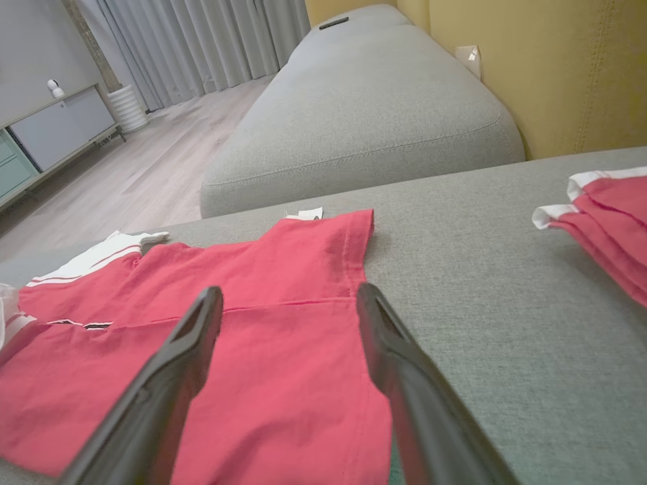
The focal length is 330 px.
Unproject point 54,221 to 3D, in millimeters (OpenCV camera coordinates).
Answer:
(-1493, -126, 1679)

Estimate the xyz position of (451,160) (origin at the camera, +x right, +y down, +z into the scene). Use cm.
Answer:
(18.8, -12.0, 52.5)

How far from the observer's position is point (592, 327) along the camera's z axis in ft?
0.584

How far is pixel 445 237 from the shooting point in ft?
0.854

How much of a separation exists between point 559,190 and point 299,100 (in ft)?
1.937

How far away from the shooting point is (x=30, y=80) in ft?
7.712

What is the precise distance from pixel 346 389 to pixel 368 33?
141.4 centimetres

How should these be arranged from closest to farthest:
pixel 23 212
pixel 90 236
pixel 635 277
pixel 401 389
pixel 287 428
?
pixel 401 389
pixel 287 428
pixel 635 277
pixel 90 236
pixel 23 212

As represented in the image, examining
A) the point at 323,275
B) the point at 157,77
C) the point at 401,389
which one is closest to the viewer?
the point at 401,389

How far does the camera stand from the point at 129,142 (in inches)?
109.41

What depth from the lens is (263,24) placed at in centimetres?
329.1

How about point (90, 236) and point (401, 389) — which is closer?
point (401, 389)

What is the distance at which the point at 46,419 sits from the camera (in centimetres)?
17.8

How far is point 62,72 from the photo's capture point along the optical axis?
2.653m

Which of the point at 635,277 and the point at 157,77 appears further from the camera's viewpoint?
the point at 157,77

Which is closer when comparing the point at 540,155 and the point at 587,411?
the point at 587,411

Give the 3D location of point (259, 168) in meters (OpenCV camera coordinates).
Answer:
(-0.112, -0.129, 0.579)

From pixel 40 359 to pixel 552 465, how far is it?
311 mm

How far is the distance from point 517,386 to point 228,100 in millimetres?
3337

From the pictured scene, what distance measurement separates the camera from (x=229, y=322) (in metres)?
0.206

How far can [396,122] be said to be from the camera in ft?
1.822

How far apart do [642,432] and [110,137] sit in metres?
3.694

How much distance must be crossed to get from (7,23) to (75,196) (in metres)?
1.561
